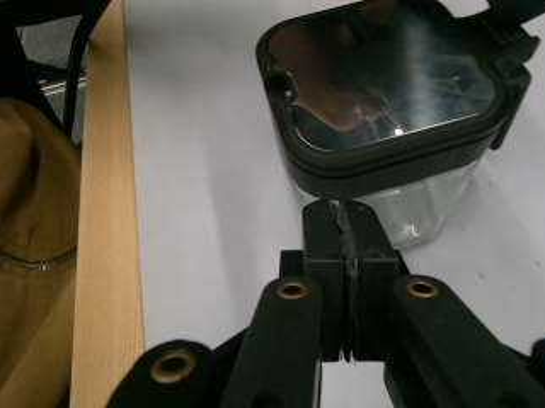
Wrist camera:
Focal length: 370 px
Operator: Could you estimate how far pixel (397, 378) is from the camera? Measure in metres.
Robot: 0.063 metres
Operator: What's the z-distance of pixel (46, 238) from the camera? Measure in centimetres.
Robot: 27.9 centimetres
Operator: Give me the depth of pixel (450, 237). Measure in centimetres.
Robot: 17.6 centimetres
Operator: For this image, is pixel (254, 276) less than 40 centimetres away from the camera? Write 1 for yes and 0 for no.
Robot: 1
